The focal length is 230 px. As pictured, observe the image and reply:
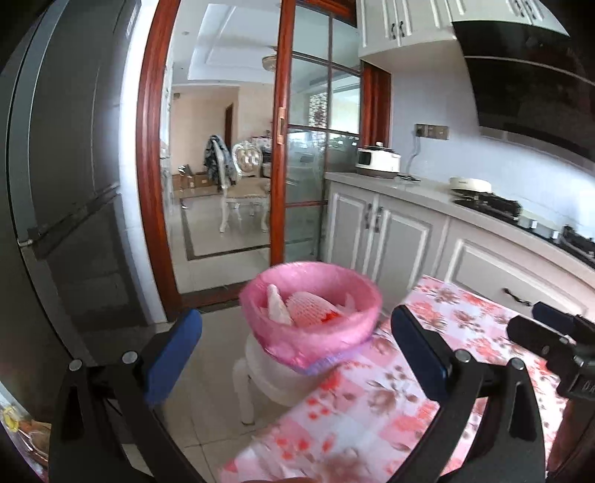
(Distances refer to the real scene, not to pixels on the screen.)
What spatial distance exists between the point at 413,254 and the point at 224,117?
5.480 metres

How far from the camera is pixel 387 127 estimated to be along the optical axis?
4.669 ft

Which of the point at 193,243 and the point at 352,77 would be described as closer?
the point at 352,77

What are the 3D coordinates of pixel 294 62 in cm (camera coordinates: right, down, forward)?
(-1.5, -111.3, 108.2)

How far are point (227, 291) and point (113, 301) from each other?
0.969m

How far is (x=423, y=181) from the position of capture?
1271mm

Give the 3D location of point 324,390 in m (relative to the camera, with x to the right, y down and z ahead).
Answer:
(0.042, 0.221, 0.294)

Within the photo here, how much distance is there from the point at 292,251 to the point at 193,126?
4.676 meters

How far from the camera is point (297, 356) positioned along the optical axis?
325mm

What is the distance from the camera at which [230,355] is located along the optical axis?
100.6 centimetres

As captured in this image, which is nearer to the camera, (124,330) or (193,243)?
(124,330)

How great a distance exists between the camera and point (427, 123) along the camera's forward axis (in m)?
1.163

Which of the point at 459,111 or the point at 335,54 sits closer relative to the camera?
the point at 459,111

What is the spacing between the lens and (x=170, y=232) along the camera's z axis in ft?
8.152

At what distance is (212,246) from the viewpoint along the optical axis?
86.27 inches

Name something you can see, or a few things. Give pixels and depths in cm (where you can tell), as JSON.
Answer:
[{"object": "white foam net", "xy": [309, 310]}, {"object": "crumpled white wrapper", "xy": [277, 307], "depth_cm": 41.7}]

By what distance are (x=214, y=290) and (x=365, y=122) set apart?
5.277 ft

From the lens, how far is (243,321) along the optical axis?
1.256 metres
